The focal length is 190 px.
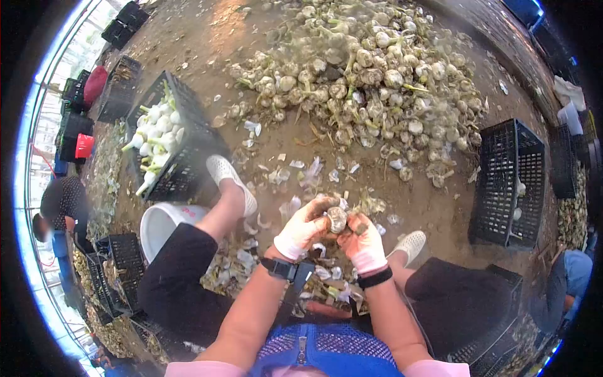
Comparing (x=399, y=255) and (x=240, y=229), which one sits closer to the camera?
(x=399, y=255)

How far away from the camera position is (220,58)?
69.7cm

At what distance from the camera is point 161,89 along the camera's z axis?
53.7 cm

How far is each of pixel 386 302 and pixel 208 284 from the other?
57.1 centimetres

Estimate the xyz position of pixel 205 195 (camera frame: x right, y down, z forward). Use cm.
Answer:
(-43.3, 3.3, 72.6)

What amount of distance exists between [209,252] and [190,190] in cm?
31.5

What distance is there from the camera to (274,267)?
332 millimetres

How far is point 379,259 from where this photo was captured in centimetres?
32.2

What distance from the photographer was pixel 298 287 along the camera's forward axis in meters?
0.35

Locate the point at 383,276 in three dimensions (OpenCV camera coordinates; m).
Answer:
(0.137, 0.162, 0.308)

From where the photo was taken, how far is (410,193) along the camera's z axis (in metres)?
0.58

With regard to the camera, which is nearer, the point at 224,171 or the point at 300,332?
the point at 300,332

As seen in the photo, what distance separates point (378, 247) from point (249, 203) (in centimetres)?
41.0

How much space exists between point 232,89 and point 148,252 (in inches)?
27.30

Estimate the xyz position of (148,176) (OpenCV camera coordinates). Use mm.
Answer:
(-526, -38, 468)

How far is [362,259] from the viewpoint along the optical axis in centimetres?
33.1

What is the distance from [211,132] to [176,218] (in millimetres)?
326

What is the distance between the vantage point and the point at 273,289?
1.039 feet

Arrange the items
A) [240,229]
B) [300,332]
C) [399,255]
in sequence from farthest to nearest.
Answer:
[240,229], [399,255], [300,332]

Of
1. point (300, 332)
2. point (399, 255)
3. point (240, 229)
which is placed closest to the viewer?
point (300, 332)

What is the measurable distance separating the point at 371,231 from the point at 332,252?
0.882 ft

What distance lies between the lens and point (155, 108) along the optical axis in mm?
487

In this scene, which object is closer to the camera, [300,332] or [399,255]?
[300,332]
